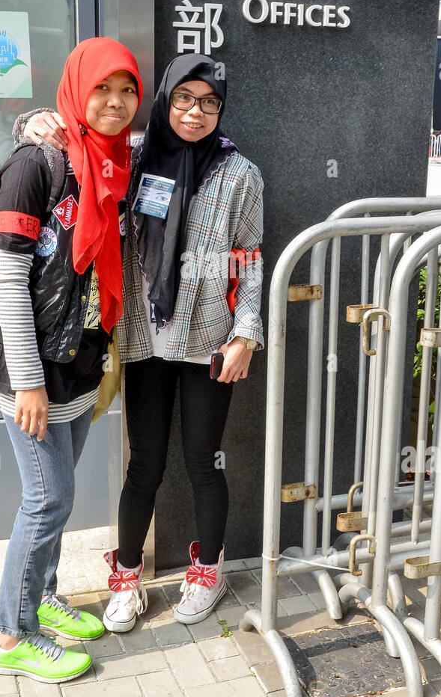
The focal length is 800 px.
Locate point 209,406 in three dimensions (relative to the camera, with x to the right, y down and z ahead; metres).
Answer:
(-0.04, 0.21, 2.95)

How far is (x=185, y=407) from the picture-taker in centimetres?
299

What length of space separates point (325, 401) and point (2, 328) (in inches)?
67.7

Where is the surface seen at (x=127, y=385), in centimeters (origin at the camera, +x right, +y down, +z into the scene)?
(-35, 14, 300)

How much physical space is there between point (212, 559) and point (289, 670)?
0.55 meters

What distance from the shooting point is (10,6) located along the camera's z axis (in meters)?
3.28

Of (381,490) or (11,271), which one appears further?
(381,490)

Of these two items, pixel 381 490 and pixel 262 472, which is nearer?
pixel 381 490

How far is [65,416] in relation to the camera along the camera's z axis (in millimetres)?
2606

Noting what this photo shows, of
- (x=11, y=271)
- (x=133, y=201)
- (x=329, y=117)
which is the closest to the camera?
(x=11, y=271)

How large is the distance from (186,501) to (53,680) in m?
0.93

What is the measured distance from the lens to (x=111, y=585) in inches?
124

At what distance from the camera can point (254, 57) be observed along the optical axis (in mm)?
3126

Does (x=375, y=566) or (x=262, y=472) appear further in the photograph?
(x=262, y=472)

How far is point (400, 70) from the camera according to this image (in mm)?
3361

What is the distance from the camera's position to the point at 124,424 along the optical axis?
3.24m

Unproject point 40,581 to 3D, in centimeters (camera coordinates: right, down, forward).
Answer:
(-61, 78, 274)

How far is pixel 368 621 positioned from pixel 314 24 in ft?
7.85

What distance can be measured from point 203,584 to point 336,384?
3.38 feet

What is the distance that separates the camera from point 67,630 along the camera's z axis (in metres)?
3.03

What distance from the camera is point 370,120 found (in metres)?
3.37

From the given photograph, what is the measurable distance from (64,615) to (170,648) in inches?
16.4

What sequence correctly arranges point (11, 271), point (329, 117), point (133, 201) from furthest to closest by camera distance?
point (329, 117) → point (133, 201) → point (11, 271)
